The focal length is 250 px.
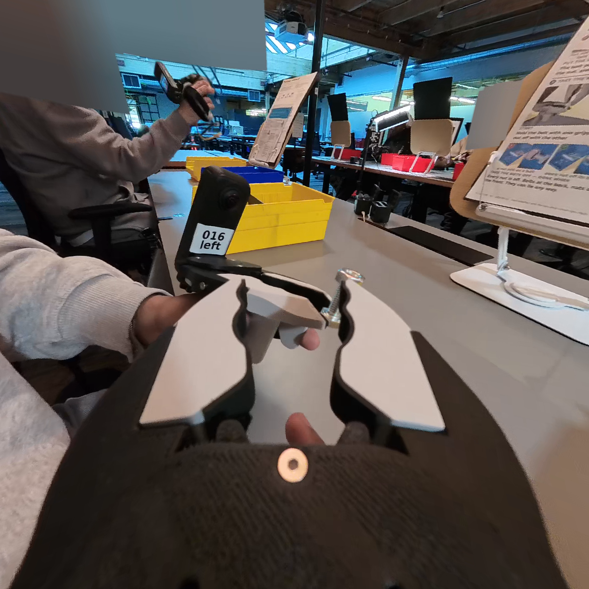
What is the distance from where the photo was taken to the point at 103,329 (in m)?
0.237

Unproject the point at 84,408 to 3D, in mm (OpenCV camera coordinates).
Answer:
(-259, 141, 306)

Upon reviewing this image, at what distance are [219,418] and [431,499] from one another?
51 mm

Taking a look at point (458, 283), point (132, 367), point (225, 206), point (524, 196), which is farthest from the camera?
point (458, 283)

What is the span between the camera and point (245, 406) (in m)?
0.075

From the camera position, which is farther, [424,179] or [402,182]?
[402,182]

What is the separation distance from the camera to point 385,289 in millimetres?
438

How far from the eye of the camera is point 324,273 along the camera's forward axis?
1.565 ft

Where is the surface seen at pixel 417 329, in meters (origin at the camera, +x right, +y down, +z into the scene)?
(0.176, 0.049, 0.351)

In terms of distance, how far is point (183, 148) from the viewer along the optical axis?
3503 mm

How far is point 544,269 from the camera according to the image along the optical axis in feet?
1.783

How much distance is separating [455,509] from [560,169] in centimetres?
48.7

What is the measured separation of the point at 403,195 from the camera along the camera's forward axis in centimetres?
240.5

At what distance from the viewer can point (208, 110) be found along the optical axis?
745 mm

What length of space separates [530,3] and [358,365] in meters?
7.661

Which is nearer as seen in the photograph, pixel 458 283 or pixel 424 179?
pixel 458 283

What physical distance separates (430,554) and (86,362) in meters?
1.460
